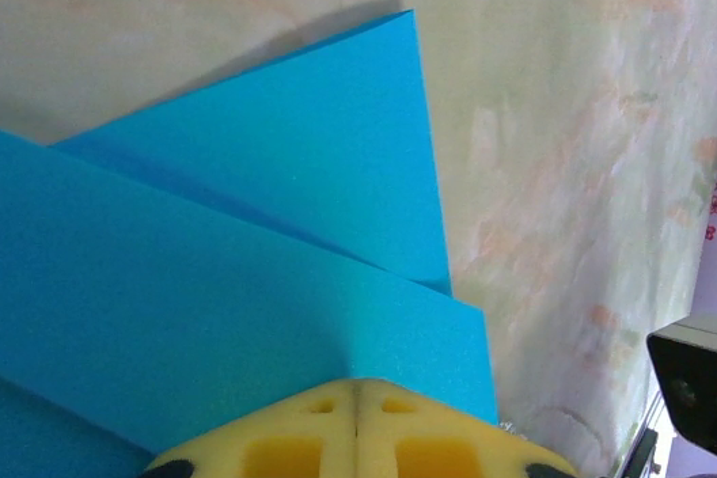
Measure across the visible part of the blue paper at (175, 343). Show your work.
Real span: about 3.3 cm
Endpoints: (129, 471), (223, 214)
Span in the image = sqrt((223 - 129)^2 + (471 - 214)^2) = 274 px
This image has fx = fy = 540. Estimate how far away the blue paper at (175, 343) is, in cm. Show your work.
Distance = focal length * real span / span in the image = 540 * 3.3 / 274 = 6.5 cm
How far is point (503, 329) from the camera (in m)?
0.15
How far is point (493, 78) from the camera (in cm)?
12.2
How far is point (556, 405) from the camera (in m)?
0.22
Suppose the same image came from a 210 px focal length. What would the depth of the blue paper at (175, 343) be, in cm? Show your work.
Distance = focal length * real span / span in the image = 210 * 3.3 / 274 = 2.5 cm
